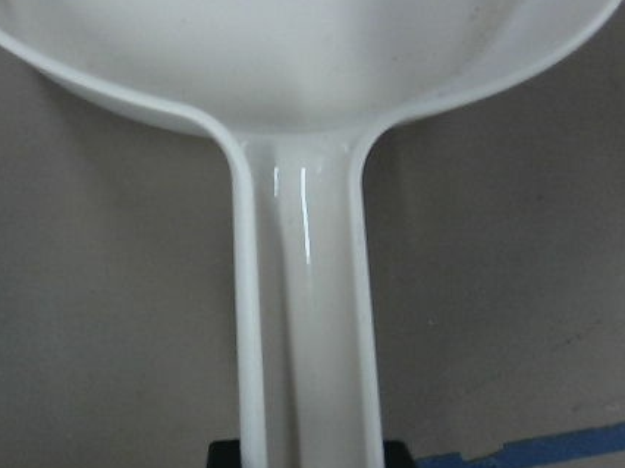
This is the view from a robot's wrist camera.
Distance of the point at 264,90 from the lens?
Roughly 0.23 metres.

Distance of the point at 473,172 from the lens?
Roughly 0.25 metres.

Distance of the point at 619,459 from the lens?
Roughly 0.25 metres.

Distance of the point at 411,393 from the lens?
Roughly 0.24 metres.

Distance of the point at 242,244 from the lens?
Roughly 0.15 metres.

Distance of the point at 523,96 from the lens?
Roughly 0.26 metres.

